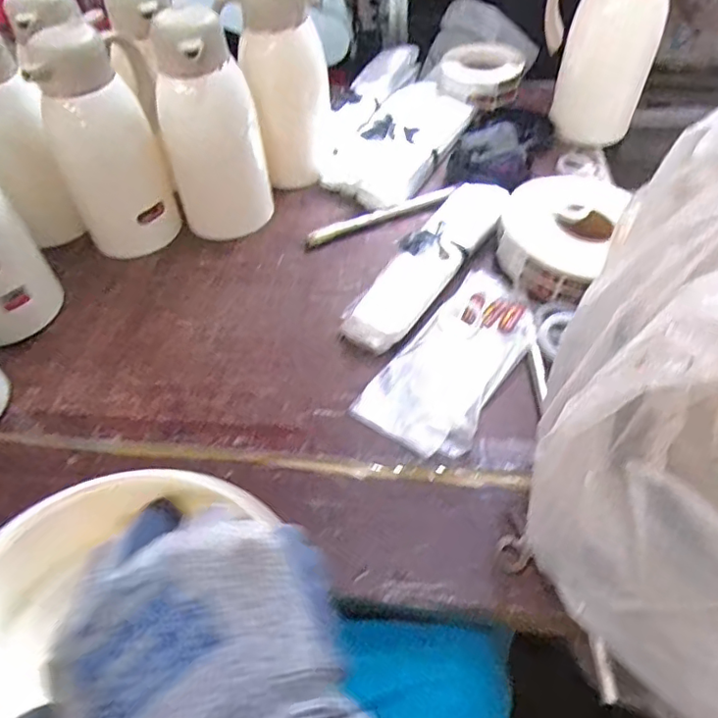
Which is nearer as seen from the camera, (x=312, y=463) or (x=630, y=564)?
(x=630, y=564)

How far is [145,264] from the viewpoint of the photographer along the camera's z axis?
0.769 metres

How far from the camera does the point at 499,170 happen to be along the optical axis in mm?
838

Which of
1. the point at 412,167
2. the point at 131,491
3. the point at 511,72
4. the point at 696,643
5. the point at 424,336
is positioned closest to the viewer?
the point at 131,491

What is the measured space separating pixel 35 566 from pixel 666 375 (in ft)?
1.182

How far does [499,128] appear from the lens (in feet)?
2.900

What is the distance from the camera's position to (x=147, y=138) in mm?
710

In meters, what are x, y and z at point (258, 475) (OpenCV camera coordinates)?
(-0.104, 0.119, 0.587)

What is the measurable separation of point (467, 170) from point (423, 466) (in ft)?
1.570

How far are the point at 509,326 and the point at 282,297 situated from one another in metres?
0.285

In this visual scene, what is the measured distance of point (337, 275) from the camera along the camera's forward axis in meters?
0.761

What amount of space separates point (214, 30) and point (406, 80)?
0.477 metres

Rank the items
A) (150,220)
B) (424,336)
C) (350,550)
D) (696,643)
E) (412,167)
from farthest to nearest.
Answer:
(412,167) → (150,220) → (424,336) → (350,550) → (696,643)

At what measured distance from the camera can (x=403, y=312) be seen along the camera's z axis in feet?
2.242

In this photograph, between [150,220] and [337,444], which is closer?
[337,444]

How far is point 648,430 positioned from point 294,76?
0.683 meters

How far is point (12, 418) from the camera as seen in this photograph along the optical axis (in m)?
0.609

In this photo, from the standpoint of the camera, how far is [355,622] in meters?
0.520

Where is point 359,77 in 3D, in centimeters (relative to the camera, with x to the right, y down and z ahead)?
(0.0, -50.1, 101.0)

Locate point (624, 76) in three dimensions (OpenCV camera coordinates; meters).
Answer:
(0.401, -0.429, 0.879)

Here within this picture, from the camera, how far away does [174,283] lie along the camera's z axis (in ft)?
2.467

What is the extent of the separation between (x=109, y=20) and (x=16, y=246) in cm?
31.5

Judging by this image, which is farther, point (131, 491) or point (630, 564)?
point (630, 564)
